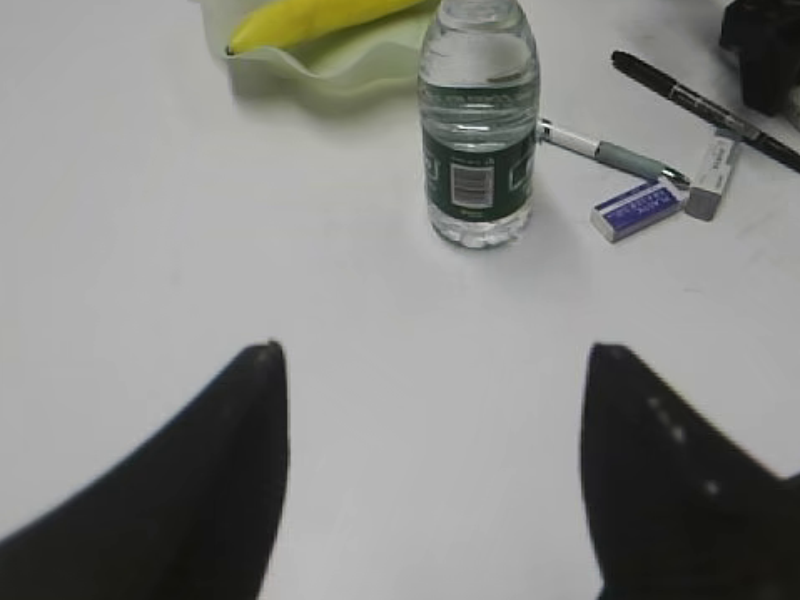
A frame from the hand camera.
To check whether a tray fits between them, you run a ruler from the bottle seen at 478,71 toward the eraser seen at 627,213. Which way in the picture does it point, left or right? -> Right
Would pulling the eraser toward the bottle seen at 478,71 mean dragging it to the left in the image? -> Yes
